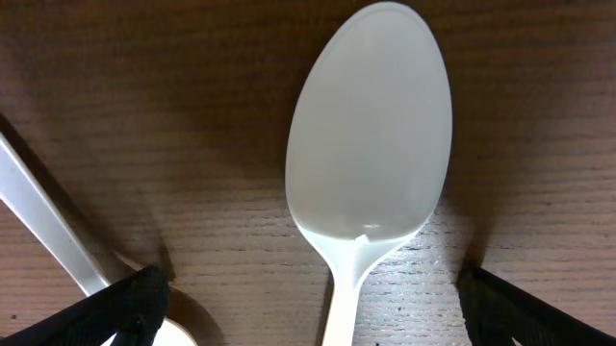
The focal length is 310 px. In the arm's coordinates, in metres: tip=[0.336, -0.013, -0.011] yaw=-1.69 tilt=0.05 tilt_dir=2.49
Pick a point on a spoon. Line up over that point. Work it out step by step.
Spoon: pixel (371, 134)
Going straight down, the gripper lands at: (308, 275)
Gap right in the picture ≈ 0.014 m
Gap up in the picture ≈ 0.050 m
Picture right, in the arm's axes = (cos(yaw), sin(yaw)) = (cos(-1.69), sin(-1.69)) = (-0.119, -0.993)
Picture up, in the arm's axes = (-sin(yaw), cos(yaw)) = (0.993, -0.119)
Move = gap right × picture right + gap up × picture up = 0.014 × (-0.119, -0.993) + 0.050 × (0.993, -0.119) = (0.048, -0.020) m
New position = tip + move = (0.336, -0.013) + (0.048, -0.020) = (0.384, -0.033) m
Length of the move = √(0.048² + (-0.020)²) = 0.052 m
Lined up before moving (within 0.02 m)? 0.052 ≥ 0.02, so no
